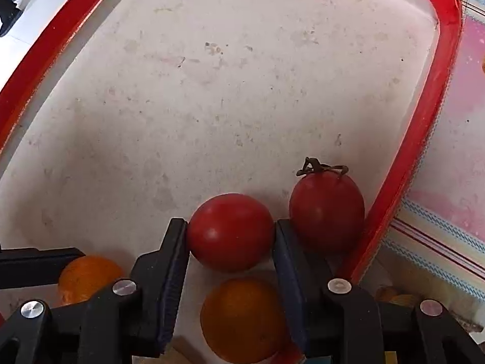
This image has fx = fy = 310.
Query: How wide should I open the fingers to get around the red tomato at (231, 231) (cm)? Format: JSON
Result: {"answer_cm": 3.1}
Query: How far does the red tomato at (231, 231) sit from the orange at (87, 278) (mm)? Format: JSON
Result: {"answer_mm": 65}
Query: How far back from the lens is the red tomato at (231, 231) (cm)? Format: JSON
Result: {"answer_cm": 10.4}
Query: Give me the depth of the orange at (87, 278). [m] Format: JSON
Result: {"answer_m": 0.113}
